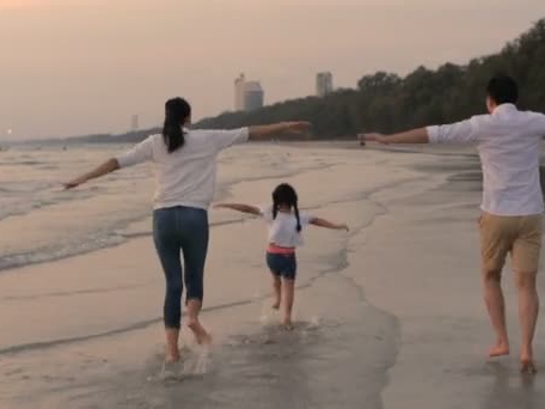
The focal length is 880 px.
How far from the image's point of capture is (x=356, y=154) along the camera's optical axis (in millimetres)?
73885

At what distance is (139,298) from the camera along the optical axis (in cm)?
891

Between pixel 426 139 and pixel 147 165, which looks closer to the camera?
pixel 426 139

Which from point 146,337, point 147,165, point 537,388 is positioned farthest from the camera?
point 147,165

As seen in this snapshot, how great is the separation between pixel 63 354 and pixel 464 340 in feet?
9.77

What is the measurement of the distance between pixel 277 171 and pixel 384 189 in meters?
16.1

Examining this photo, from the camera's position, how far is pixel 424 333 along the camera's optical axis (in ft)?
22.3

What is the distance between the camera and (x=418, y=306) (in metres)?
7.87

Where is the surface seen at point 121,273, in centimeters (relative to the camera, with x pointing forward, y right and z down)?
(1063, -181, 82)

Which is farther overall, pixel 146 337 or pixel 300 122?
pixel 146 337

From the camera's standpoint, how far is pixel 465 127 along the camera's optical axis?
540 centimetres

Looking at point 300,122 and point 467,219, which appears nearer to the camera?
point 300,122

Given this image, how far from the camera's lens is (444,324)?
7.06m

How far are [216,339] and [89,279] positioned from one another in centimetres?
365

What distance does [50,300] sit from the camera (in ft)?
29.2

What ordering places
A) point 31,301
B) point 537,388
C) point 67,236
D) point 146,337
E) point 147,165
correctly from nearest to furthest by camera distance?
1. point 537,388
2. point 146,337
3. point 31,301
4. point 67,236
5. point 147,165

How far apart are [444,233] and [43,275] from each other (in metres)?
6.02

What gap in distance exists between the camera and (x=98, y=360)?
21.0 feet

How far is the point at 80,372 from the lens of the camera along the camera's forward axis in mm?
6053

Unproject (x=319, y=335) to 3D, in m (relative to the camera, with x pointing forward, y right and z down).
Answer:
(6.95, 0.37, 1.03)

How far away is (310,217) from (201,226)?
173cm

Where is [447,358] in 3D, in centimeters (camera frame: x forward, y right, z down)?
(600, 120, 105)

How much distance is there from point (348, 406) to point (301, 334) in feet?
6.63
